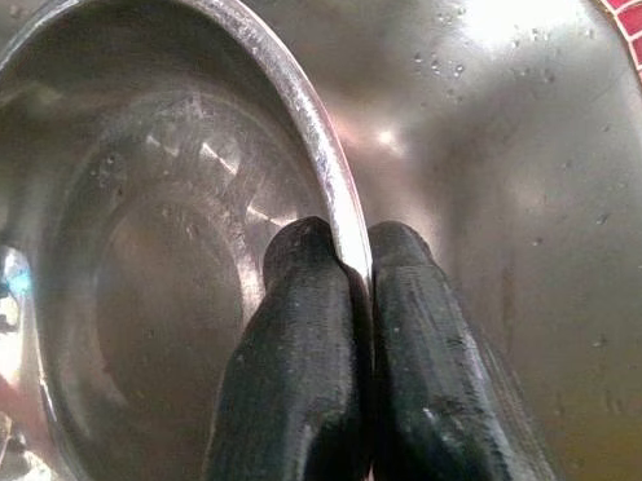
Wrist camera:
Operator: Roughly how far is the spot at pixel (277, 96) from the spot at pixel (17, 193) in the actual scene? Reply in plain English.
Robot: In the real scene, the spot at pixel (277, 96) and the spot at pixel (17, 193) are separated by 11.8 centimetres, point to point.
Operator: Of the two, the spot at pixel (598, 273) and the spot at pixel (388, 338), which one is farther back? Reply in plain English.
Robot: Of the spot at pixel (598, 273) and the spot at pixel (388, 338), the more distant from the viewpoint is the spot at pixel (598, 273).
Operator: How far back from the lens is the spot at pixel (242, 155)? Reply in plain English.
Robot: In camera coordinates, the spot at pixel (242, 155) has a depth of 12.9 centimetres.
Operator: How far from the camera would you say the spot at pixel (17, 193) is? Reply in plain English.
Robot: The distance between the camera and the spot at pixel (17, 193) comes out to 16.4 centimetres.
